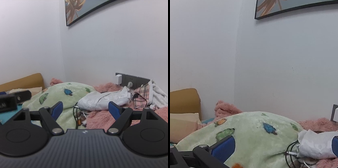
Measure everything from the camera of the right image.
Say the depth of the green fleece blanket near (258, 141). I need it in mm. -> 462mm
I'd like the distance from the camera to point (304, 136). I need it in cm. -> 43.2cm
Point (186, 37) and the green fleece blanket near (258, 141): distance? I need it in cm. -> 103.6cm
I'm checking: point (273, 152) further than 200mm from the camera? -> yes
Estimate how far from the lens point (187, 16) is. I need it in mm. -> 1073mm
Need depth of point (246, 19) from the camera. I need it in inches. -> 48.3in
